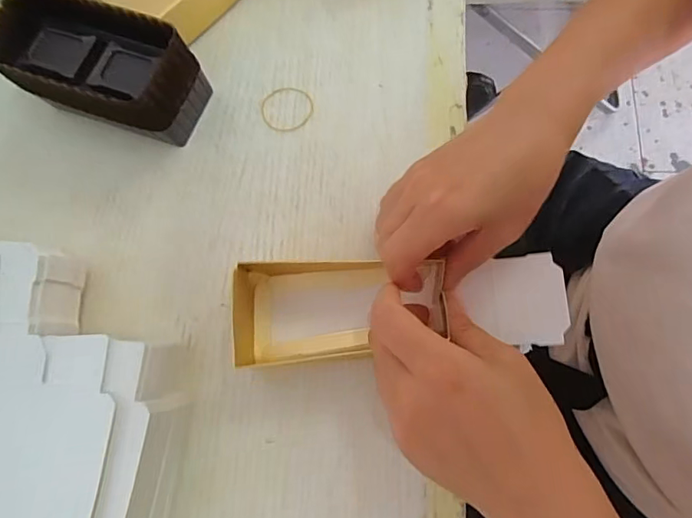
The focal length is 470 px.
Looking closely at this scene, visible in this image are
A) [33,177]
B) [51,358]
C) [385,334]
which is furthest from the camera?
[33,177]

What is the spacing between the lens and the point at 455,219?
0.713ft

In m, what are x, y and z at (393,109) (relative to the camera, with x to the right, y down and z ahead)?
(0.033, -0.103, 0.310)

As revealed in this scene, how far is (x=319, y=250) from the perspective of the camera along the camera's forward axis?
0.294 meters

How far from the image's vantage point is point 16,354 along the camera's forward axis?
0.847 ft

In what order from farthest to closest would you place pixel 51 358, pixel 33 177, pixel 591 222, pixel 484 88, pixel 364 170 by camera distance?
pixel 484 88 > pixel 591 222 > pixel 33 177 > pixel 364 170 > pixel 51 358

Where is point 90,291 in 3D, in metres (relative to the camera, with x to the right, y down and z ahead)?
(-0.154, 0.018, 0.308)

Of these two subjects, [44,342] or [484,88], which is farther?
[484,88]

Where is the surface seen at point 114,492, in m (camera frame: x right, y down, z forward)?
(-0.104, 0.106, 0.236)

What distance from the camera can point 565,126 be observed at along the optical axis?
0.748 feet

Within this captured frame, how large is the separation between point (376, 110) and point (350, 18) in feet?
0.258

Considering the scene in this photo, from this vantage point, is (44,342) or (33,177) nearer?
(44,342)

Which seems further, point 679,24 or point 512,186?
point 679,24

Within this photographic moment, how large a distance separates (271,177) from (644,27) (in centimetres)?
24.4

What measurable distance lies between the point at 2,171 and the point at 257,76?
190 mm

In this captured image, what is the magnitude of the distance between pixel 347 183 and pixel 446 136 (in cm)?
7.3

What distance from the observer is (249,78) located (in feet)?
1.085

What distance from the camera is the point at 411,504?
25.6 centimetres

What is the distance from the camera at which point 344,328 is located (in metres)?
0.282

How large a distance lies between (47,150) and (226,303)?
0.174 m

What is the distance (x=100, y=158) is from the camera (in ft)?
1.083

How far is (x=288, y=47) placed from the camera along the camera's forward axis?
0.332 m

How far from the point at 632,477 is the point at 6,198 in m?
0.481
